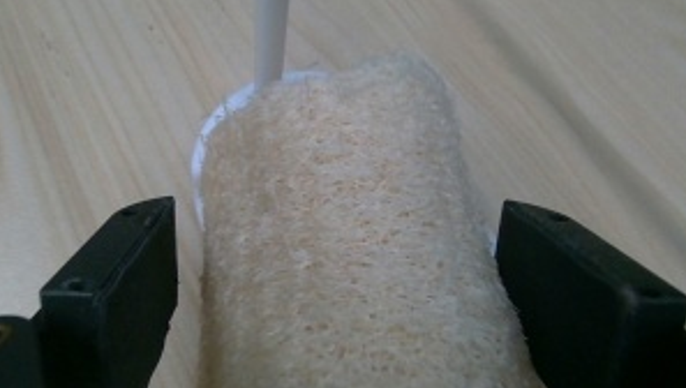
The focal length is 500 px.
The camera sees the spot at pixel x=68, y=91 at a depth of 15.5 centimeters.
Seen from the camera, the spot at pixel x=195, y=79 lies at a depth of 16.4 centimeters.
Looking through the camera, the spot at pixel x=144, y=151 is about 15.1 centimeters away.
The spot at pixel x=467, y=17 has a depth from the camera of 20.0 centimeters.
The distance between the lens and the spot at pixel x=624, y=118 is 19.1 centimeters.
